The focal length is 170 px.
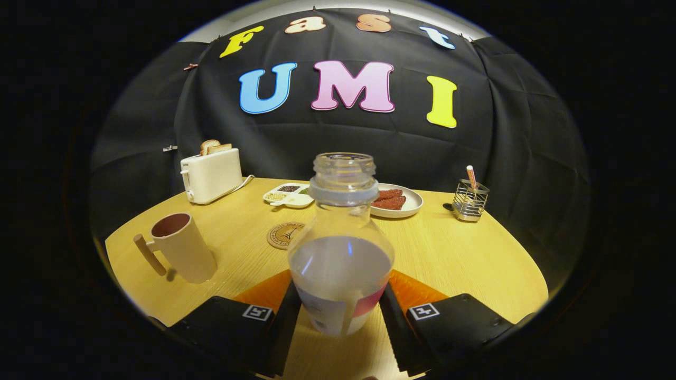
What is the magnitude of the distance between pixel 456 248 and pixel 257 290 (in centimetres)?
32.1

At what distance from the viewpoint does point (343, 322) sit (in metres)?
0.094

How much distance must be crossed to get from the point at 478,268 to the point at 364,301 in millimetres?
255

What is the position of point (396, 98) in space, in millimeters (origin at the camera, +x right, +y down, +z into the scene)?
(223, -471, 586)

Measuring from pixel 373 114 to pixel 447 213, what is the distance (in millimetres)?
516

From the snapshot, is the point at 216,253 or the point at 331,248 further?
the point at 216,253

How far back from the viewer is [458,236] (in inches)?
11.69

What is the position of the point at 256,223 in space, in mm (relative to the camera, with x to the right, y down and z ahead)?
(-178, 63, 325)

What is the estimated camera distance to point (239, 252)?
0.778ft

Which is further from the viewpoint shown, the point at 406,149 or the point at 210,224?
the point at 406,149

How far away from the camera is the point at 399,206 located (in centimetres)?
41.8

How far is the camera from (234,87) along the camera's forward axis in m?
0.589

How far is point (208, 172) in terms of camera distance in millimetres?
407

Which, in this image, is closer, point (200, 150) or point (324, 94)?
point (200, 150)

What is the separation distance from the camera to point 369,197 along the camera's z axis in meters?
0.080

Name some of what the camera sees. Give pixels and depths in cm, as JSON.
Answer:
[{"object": "wooden table", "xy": [475, 258], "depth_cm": 22.4}]

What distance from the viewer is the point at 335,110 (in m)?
0.631

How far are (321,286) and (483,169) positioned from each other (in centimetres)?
95.2
